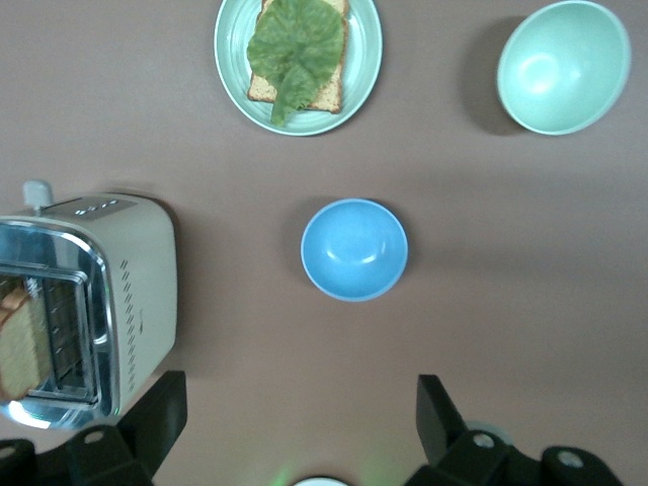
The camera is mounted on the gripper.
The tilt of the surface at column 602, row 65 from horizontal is 58°.
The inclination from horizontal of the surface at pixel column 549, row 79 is 6°.
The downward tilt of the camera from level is 74°.
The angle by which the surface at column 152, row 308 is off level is 89°.
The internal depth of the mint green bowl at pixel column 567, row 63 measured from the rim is 5cm.
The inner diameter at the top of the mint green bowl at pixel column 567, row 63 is 13cm.
